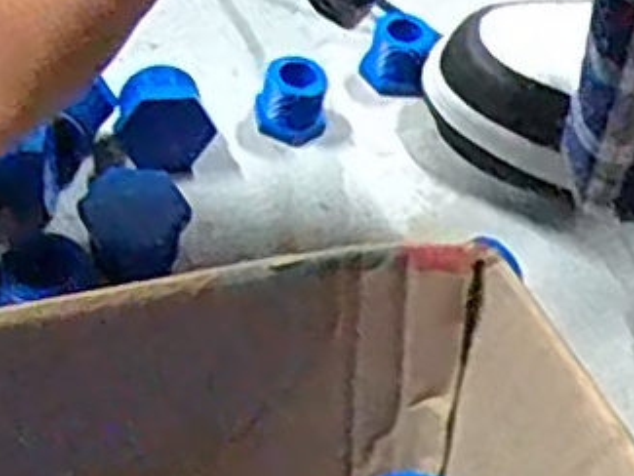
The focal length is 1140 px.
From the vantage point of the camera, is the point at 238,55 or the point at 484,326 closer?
the point at 484,326

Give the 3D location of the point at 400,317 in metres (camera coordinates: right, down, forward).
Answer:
(0.022, 0.021, 0.304)

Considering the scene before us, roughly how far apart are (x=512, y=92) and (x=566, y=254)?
6.7cm

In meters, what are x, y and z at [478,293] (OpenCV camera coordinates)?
(0.042, 0.014, 0.302)

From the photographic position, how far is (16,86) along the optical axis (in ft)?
1.037

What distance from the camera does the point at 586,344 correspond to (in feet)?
1.398

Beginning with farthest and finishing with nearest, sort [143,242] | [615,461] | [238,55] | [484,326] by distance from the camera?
[238,55] > [143,242] > [484,326] > [615,461]

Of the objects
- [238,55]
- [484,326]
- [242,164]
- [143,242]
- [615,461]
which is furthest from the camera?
[238,55]

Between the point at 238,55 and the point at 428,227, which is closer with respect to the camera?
the point at 428,227

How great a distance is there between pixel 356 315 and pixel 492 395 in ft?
0.133

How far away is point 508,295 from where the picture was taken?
294mm

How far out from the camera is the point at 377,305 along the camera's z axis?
30.2cm

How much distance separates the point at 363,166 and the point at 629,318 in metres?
0.117

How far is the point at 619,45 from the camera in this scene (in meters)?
0.305

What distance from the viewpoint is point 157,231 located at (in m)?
0.411

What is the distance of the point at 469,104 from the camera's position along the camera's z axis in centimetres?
46.5

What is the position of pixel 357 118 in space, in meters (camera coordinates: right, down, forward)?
(0.017, -0.051, 0.491)

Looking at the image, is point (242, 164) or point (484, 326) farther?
point (242, 164)

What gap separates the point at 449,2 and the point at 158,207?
0.238 metres

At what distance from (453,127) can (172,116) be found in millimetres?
120

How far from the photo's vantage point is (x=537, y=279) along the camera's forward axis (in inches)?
17.19

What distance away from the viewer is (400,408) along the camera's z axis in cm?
32.4

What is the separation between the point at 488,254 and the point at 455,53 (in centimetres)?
19.6
